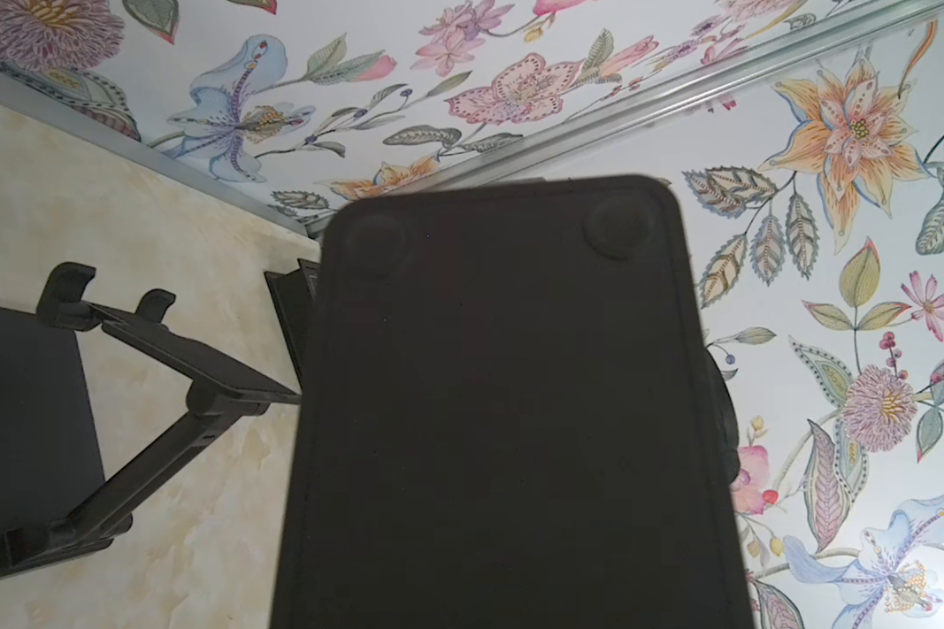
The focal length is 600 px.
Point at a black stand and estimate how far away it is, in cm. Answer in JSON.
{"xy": [38, 507], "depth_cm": 26.9}
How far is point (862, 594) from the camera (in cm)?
76.8
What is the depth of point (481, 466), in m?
0.083
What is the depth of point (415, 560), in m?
0.079
